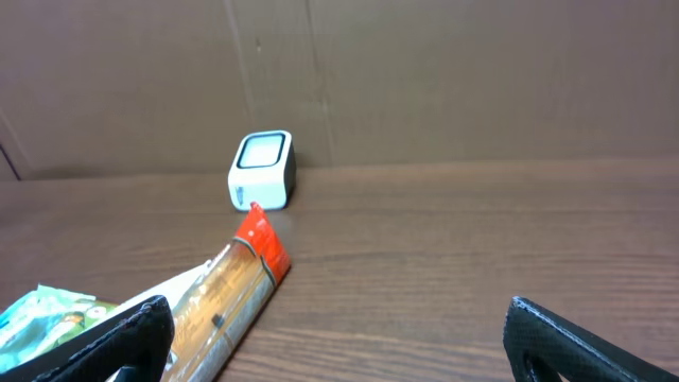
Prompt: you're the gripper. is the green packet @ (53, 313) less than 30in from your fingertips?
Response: Yes

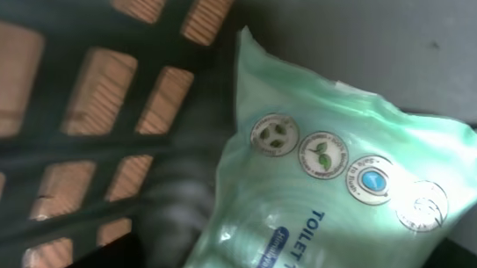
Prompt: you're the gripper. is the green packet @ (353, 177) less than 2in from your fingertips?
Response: Yes

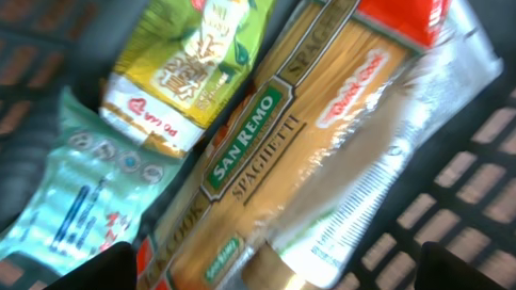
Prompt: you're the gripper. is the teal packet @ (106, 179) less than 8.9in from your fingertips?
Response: Yes

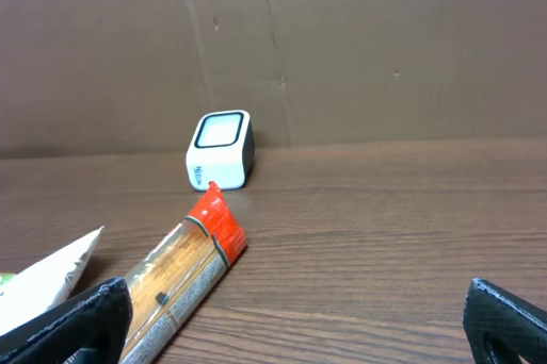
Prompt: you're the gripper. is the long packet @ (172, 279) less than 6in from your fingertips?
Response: No

